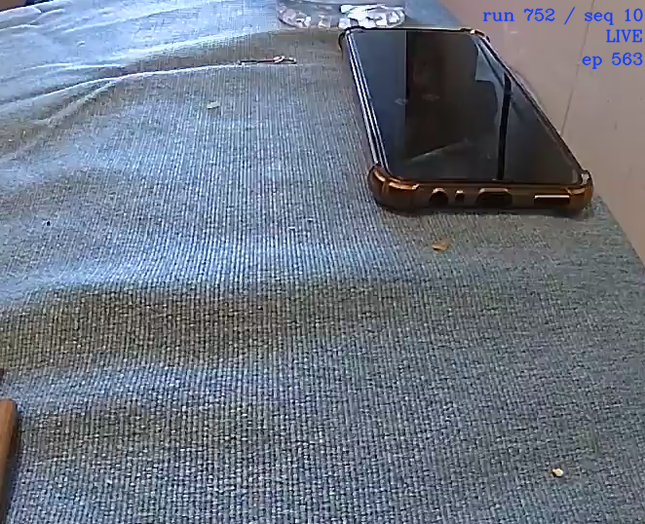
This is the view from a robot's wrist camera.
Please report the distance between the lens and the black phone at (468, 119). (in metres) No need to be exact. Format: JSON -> {"answer_m": 0.23}
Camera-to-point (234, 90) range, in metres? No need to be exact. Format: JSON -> {"answer_m": 0.26}
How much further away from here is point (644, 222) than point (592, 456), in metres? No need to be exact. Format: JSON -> {"answer_m": 0.25}
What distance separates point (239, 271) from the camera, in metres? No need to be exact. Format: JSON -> {"answer_m": 0.17}
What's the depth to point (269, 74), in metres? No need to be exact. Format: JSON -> {"answer_m": 0.27}
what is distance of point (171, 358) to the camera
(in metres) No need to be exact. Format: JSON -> {"answer_m": 0.14}
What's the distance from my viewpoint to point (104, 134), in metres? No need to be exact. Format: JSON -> {"answer_m": 0.23}
